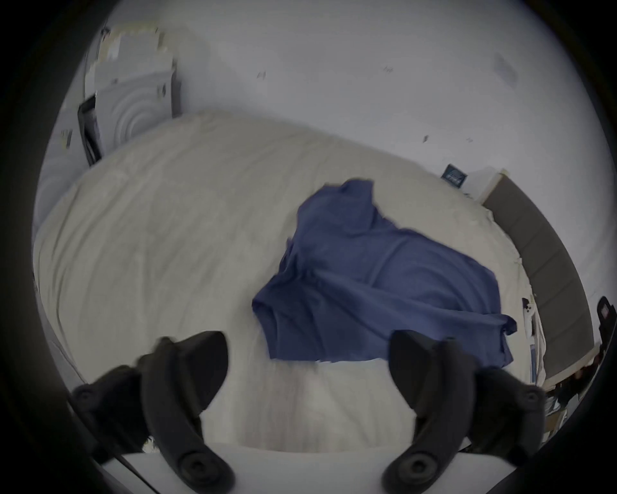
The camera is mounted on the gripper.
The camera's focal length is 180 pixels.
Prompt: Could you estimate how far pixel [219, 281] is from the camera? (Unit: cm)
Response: 22.1 cm

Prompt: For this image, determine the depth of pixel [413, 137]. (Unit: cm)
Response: 79.2 cm

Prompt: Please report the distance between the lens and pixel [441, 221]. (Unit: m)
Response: 0.474 m

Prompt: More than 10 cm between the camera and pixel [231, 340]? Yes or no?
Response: yes

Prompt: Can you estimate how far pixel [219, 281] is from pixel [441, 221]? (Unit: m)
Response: 0.608 m

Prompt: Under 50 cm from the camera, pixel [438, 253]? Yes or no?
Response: yes

